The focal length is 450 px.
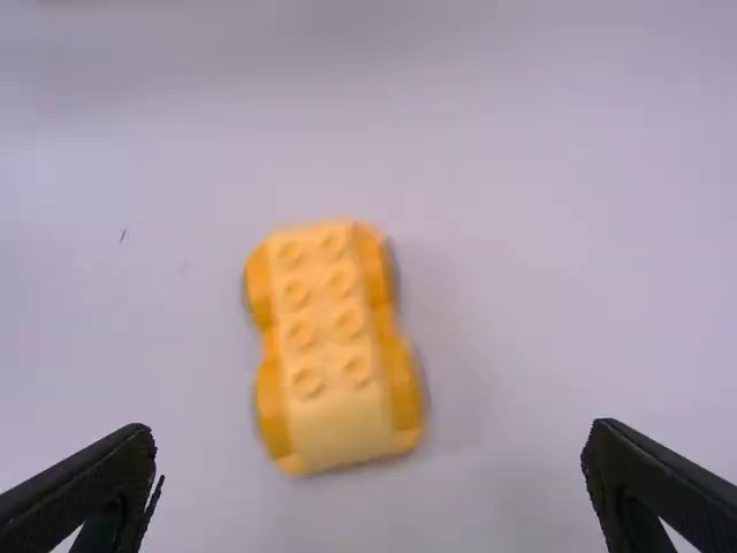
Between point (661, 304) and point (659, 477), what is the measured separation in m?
0.134

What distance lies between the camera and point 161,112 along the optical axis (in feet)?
0.817

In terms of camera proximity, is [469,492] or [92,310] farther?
[92,310]

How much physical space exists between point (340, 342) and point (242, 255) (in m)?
0.085

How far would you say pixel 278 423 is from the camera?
0.134m

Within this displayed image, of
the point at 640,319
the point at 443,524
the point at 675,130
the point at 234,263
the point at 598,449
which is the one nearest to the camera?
the point at 598,449

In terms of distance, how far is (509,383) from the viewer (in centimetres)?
17.2

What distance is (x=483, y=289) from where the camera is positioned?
0.623 ft

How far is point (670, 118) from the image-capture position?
227mm

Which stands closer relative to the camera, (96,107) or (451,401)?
(451,401)

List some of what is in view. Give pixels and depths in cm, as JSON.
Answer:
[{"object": "studs", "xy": [349, 325], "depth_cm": 14.4}]

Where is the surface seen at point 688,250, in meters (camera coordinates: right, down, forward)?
(0.137, -0.014, 0.192)

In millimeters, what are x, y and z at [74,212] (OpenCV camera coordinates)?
(-146, -34, 221)

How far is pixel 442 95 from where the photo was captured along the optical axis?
0.795ft

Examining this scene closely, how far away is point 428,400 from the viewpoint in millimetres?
170

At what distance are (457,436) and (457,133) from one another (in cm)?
14.8

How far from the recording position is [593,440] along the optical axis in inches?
3.61

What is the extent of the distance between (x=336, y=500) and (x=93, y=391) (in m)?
0.107
